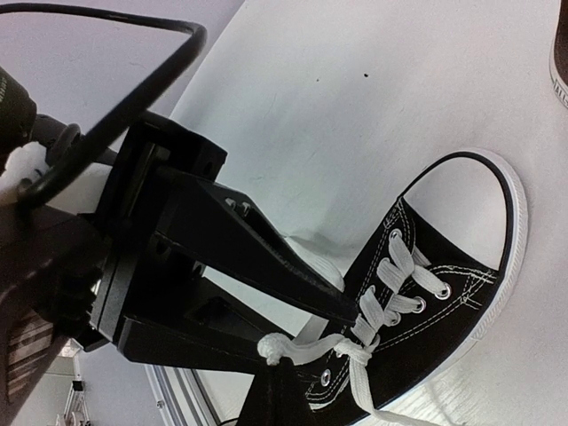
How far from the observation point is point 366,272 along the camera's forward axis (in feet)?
0.562

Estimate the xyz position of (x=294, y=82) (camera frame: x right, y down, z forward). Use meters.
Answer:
(0.018, -0.144, 0.317)

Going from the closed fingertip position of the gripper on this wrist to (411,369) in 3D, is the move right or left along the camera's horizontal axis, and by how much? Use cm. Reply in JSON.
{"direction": "right", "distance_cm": 7.1}

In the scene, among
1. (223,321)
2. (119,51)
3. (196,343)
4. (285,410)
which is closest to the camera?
(285,410)

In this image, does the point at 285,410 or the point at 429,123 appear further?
the point at 429,123

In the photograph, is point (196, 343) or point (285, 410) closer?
point (285, 410)

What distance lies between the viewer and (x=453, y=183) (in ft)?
0.467

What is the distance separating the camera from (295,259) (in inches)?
4.89

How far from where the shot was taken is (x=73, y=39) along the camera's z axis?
1.315ft

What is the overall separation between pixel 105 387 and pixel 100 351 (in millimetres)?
80

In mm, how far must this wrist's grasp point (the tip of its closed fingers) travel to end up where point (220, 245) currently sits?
46

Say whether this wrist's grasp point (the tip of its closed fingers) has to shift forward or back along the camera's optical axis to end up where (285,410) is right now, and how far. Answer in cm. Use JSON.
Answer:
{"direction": "back", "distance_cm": 3.0}

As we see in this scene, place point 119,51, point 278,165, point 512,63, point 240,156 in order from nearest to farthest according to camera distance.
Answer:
point 512,63, point 278,165, point 240,156, point 119,51

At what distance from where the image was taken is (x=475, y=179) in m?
0.134

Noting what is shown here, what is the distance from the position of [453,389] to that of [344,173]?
0.177 metres

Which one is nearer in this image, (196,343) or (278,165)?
(196,343)

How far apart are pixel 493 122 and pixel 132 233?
215mm

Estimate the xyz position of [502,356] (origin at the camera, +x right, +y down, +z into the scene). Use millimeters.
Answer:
(127, 81, 128)

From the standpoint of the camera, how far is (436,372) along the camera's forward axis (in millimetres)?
138

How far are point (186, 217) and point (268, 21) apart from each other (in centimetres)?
42.7

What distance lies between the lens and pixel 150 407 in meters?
0.342

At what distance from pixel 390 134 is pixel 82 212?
209 millimetres

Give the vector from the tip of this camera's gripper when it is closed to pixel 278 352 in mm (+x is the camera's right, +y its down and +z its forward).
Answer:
(-2, 2, 14)

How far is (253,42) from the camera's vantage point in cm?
41.3

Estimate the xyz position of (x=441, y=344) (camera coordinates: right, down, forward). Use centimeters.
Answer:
(8.6, 6.9, 13.5)

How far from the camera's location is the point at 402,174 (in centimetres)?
20.5

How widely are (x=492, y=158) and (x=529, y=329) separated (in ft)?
0.321
